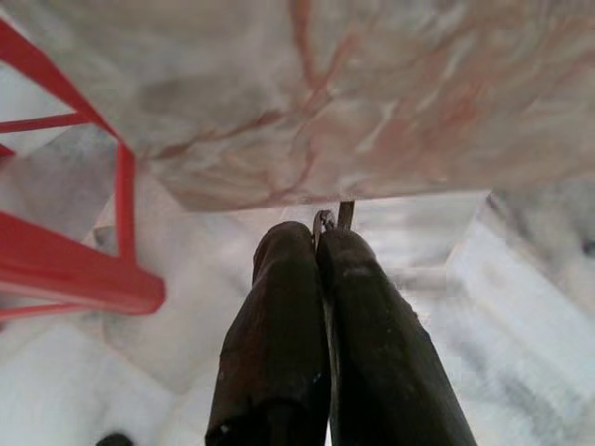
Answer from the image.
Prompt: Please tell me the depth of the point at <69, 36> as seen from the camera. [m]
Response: Approximately 0.193 m

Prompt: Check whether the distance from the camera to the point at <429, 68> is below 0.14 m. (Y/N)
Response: N

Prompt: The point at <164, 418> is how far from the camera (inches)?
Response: Approximately 24.5 in

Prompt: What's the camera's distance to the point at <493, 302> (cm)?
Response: Approximately 65.3 cm

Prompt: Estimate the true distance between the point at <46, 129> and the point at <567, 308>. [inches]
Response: Approximately 42.4 in

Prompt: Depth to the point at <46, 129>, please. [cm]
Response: Approximately 80.6 cm

